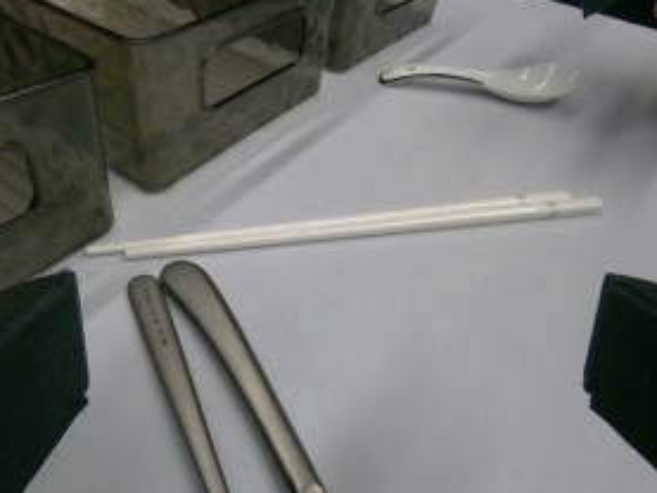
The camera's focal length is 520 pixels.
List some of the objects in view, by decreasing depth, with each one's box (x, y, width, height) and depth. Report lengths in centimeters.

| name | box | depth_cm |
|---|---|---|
| white spoon | [379, 64, 202, 40] | 35.0 |
| white chopstick | [85, 192, 517, 66] | 27.4 |

